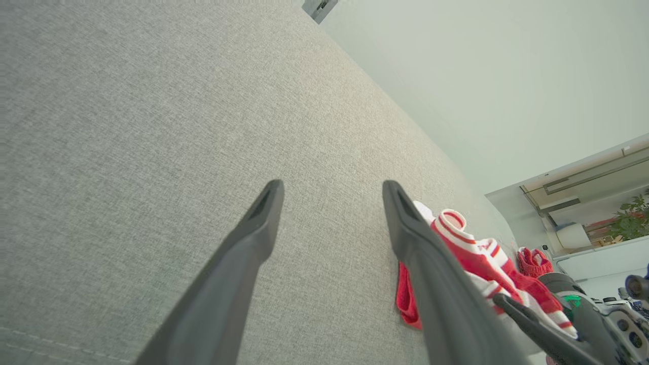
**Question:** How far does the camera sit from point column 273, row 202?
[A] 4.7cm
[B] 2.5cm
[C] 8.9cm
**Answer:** C

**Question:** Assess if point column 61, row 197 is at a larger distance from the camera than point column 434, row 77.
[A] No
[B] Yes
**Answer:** A

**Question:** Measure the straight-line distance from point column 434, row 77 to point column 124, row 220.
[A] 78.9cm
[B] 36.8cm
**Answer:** A

